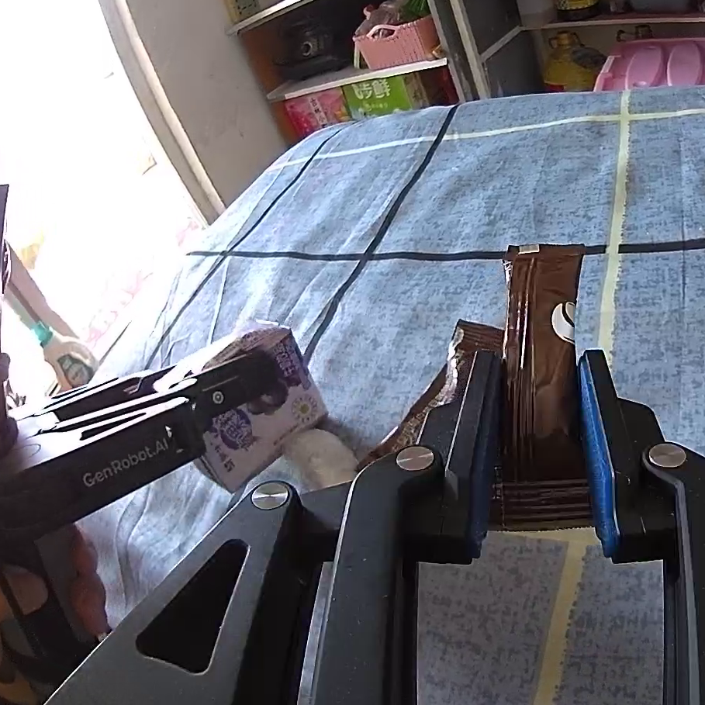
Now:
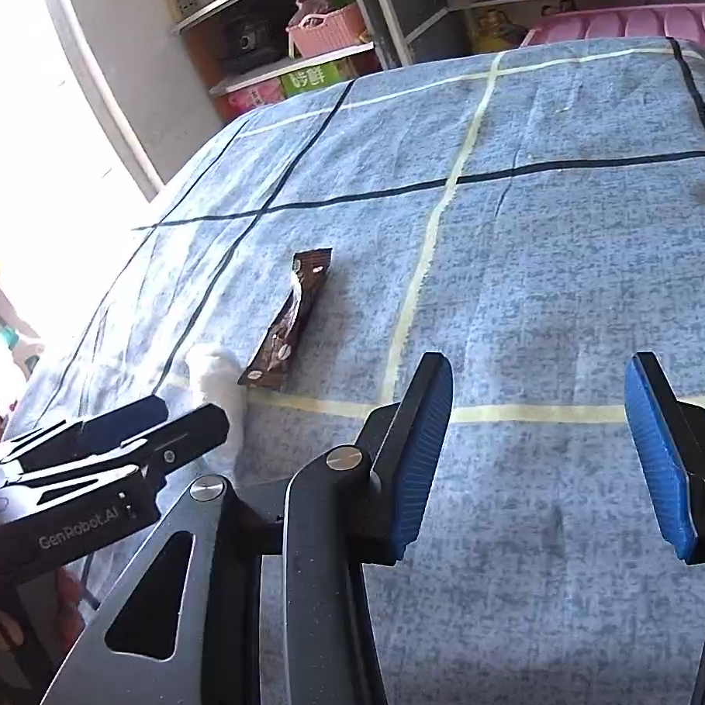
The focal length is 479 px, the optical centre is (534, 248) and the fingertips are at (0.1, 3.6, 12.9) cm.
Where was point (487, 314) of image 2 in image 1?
[695, 422]
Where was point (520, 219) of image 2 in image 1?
out of view
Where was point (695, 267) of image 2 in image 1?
out of view
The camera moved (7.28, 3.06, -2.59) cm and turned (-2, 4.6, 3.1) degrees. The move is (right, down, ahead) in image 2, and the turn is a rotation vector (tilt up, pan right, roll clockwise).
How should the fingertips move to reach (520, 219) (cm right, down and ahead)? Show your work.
Match in image 1: out of view, so can't triangulate
Estimated depth ~ 23.9 cm
Right of the camera = (x - centre x) * depth / focal length = (520 - 534) * 23.9 / 479 = -0.7 cm
Down from the camera = (y - centre y) * depth / focal length = (219 - 248) * 23.9 / 479 = -1.4 cm
Offset = (right, down, depth) - fingertips = (-0.7, -1.4, 23.9) - (0.1, 3.6, 12.9) = (-0.8, -5.0, 11.0) cm
Is that point where the fingertips would close? no
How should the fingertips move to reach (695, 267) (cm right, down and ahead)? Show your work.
Match in image 1: out of view, so can't triangulate
Estimated depth ~ 19.4 cm
Right of the camera ~ 6.8 cm
Down from the camera ~ 0.8 cm
Offset = (right, down, depth) - fingertips = (6.8, 0.8, 19.4) - (0.1, 3.6, 12.9) = (6.7, -2.8, 6.5) cm
Is that point where the fingertips would close? no
